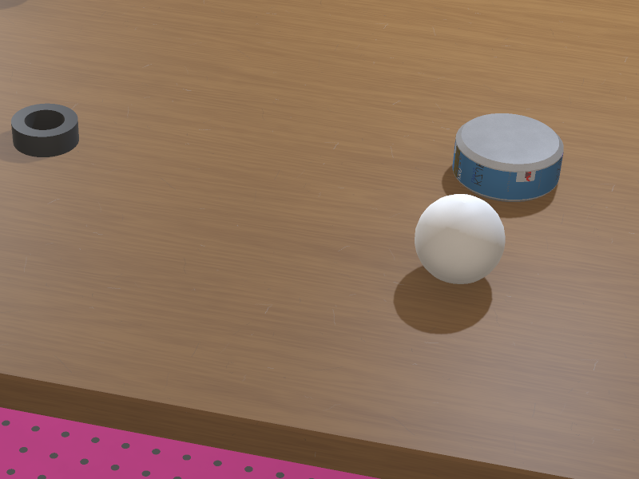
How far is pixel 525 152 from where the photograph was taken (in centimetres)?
110.5

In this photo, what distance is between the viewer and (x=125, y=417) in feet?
3.01

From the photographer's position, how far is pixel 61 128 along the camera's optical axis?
113.6 centimetres

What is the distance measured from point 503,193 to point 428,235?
0.14 meters

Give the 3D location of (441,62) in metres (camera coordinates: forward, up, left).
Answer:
(1.295, 0.160, -0.110)

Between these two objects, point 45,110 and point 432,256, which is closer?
point 432,256

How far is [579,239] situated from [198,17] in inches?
18.31

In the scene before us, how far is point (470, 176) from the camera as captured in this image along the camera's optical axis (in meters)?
1.11

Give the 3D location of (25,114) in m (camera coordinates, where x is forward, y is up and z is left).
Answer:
(1.152, 0.101, 0.237)

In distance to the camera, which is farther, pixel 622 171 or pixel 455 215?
pixel 622 171

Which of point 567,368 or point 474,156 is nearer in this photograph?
point 567,368

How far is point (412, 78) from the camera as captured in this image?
1.27 meters

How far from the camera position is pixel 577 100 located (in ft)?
4.10

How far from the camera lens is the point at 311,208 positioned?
1.09 meters

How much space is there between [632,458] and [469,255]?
18.3cm

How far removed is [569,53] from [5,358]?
634 millimetres

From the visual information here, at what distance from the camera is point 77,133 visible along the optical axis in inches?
45.35
